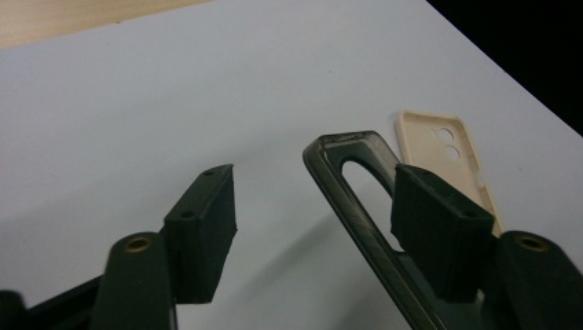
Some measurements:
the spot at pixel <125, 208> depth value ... 19.7 cm
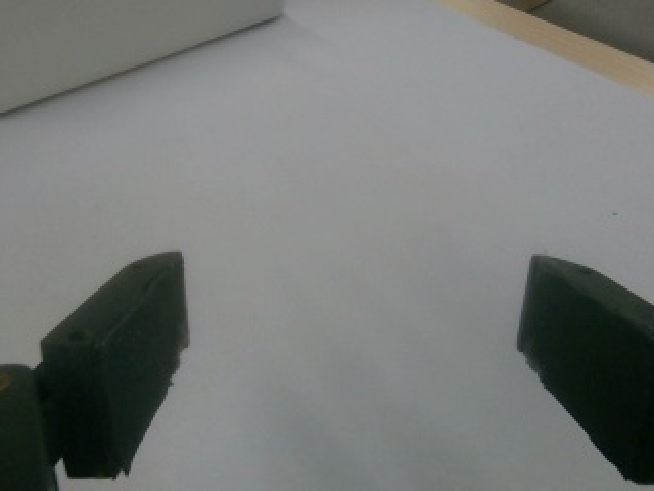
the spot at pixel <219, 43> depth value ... 36.6 cm
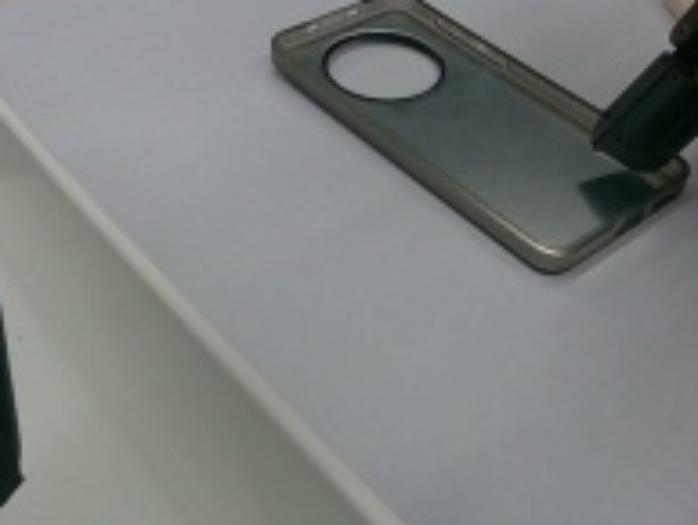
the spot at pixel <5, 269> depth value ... 23.6 cm
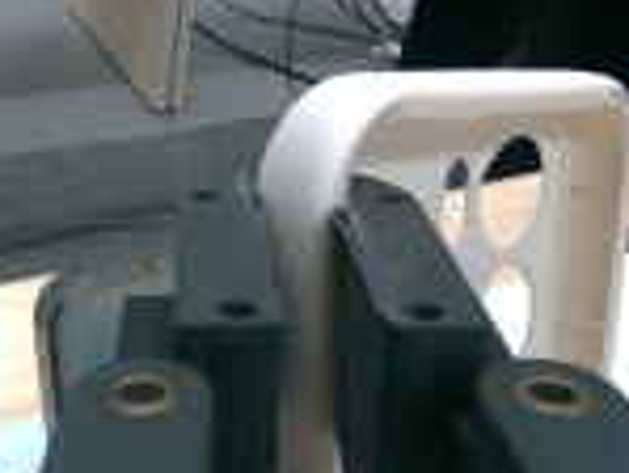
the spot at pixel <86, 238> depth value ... 148.3 cm
